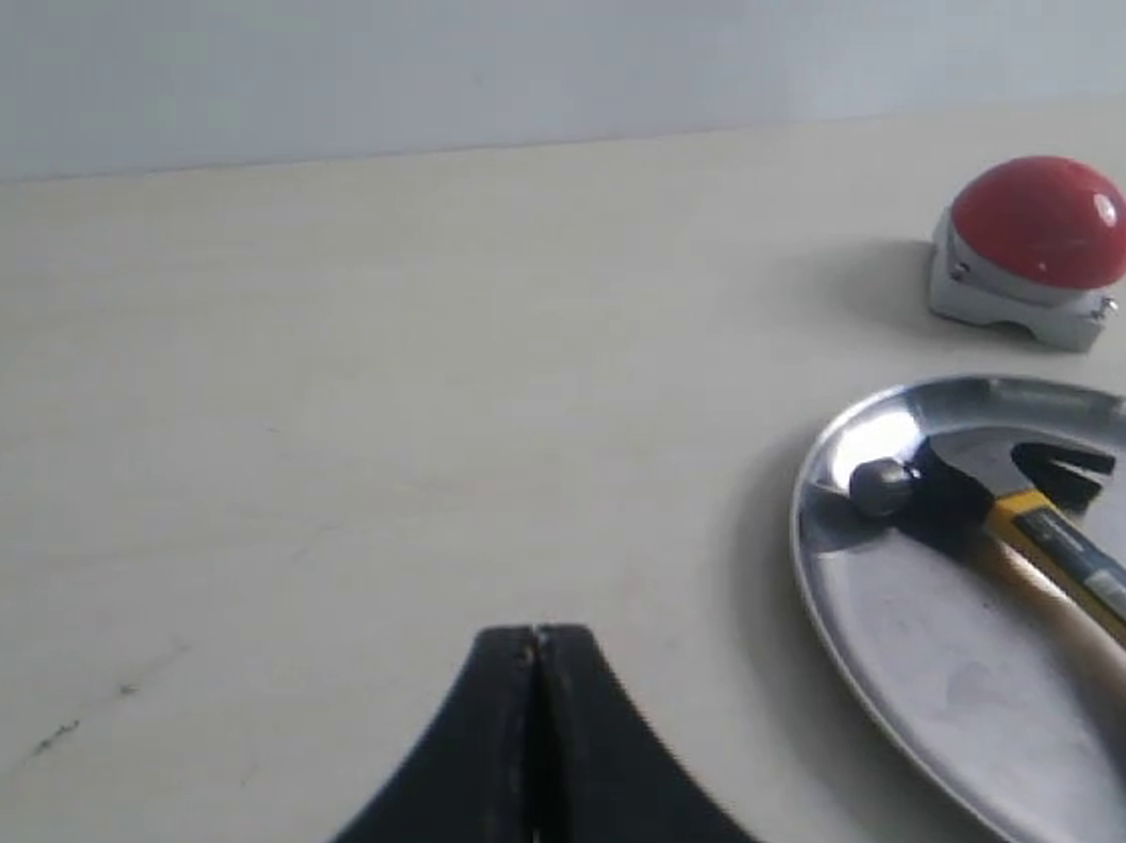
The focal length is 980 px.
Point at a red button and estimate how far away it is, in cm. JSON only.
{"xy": [1046, 219], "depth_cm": 50.6}
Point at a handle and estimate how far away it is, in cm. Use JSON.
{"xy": [1024, 519], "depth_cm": 38.0}
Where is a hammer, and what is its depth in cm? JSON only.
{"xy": [1002, 481], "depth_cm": 39.9}
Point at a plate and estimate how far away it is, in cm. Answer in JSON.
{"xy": [1020, 709], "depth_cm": 35.3}
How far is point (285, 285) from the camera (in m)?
0.504
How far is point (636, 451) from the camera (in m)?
0.436
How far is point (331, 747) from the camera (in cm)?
32.1
